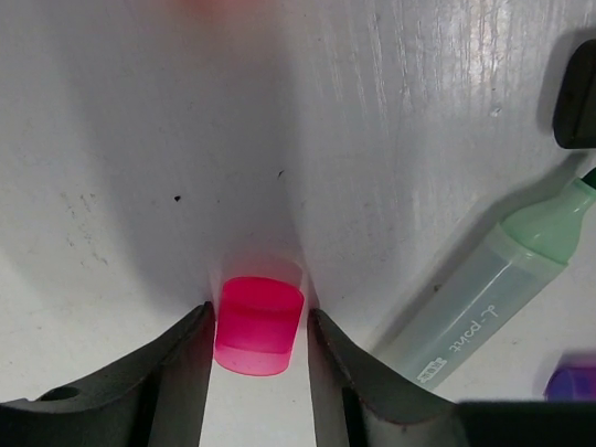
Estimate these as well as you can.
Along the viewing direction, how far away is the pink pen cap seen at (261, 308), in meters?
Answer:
0.135 m
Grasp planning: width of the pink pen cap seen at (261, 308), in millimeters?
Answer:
26 mm
